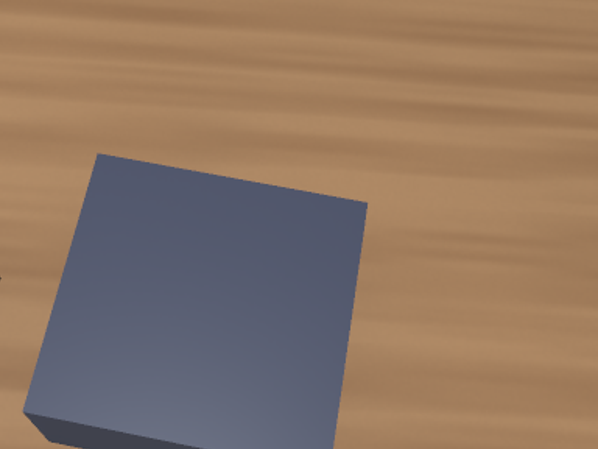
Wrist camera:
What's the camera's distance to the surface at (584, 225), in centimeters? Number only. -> 15.1
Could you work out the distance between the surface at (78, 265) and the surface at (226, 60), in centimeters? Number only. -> 5.8
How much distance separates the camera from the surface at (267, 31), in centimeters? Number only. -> 16.1
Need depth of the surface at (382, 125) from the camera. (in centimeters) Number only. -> 15.5
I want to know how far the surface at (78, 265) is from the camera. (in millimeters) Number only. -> 116
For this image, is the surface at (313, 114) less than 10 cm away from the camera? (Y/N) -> N
